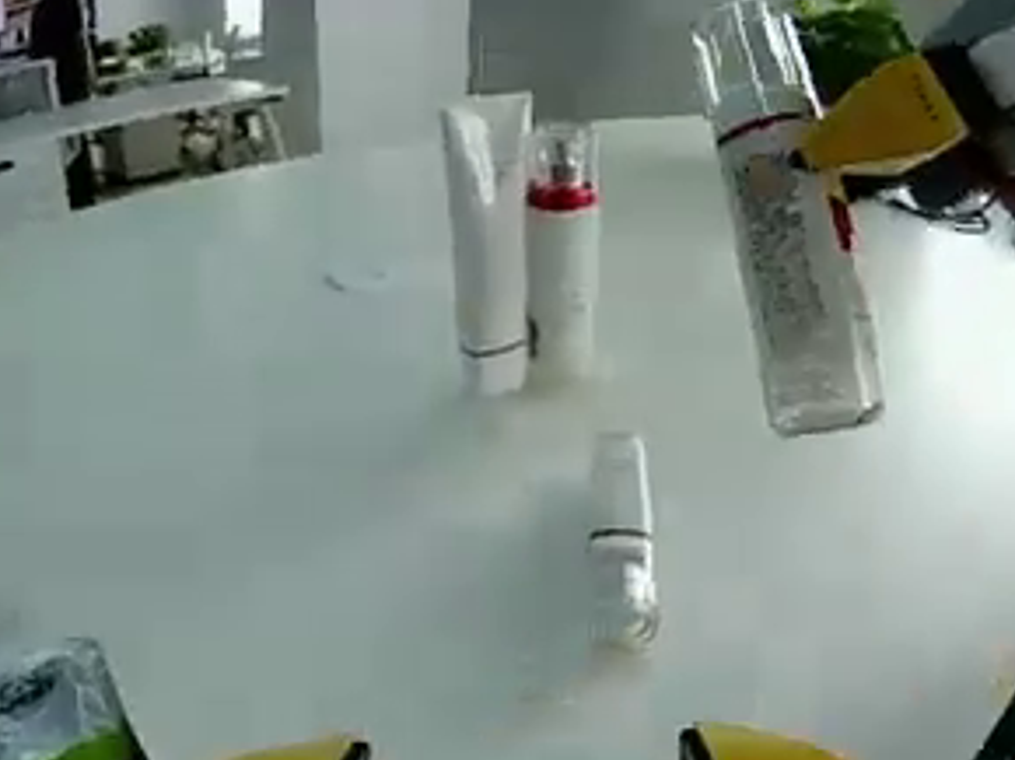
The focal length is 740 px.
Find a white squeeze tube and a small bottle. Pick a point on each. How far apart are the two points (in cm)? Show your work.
White squeeze tube: pixel (484, 131), depth ≈ 38.9 cm
Small bottle: pixel (803, 288), depth ≈ 17.5 cm
Difference in the image plane ≈ 15.0 cm
Depth difference = 38.9 − 17.5 = 21.4 cm
Total distance = √(difference in the image plane² + depth difference²) = √(15.0² + 21.4²) = 26.1 cm
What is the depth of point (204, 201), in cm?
91.5
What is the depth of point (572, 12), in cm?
305.9
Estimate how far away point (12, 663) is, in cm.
26.2
